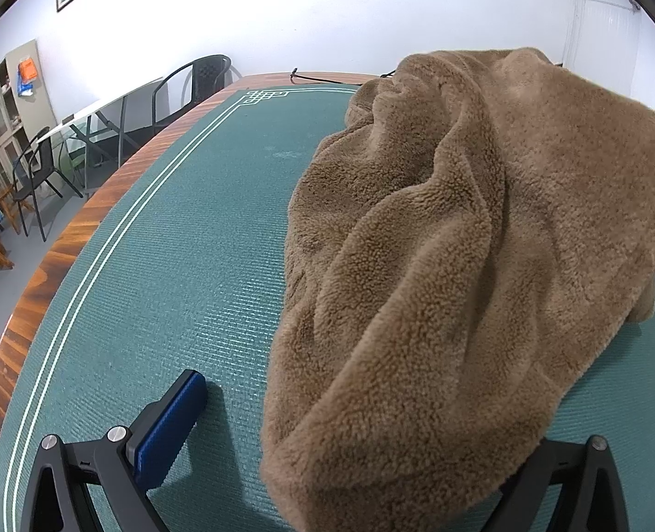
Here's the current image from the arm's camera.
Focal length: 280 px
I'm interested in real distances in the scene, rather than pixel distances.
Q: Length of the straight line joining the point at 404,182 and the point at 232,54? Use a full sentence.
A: The real-world distance between the point at 404,182 and the point at 232,54 is approximately 2036 mm.
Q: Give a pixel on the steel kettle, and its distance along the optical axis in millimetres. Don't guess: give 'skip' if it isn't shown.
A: skip
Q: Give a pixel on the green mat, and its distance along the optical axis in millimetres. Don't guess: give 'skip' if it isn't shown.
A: 155,271, 148 mm
